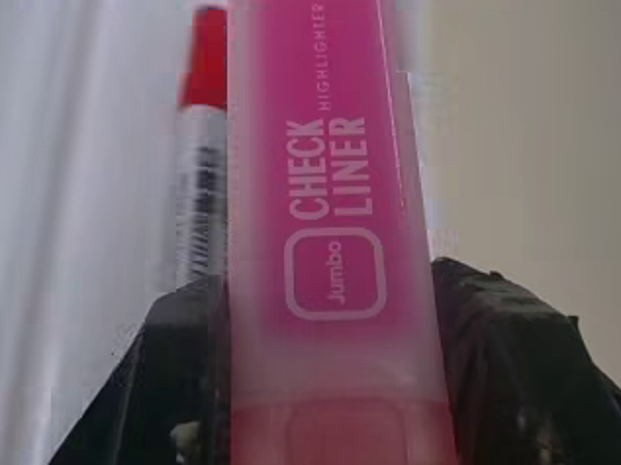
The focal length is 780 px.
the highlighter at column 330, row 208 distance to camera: 9.8 centimeters
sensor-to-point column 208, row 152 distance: 17.7 centimeters
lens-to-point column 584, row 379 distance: 7.3 centimeters
